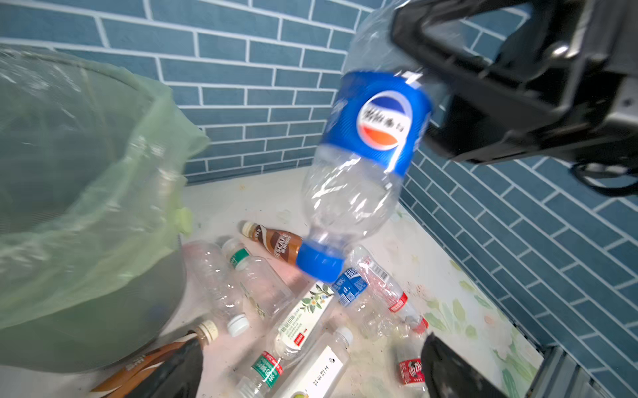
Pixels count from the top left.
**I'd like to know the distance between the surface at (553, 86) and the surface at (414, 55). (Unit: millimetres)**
approximately 53 mm

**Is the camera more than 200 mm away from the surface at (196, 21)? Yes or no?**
yes

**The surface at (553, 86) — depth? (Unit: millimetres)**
approximately 85 mm

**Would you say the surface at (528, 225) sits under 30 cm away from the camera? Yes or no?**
no

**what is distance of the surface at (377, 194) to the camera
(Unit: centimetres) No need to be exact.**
approximately 13 cm

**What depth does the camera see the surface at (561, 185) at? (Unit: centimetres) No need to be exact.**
approximately 48 cm

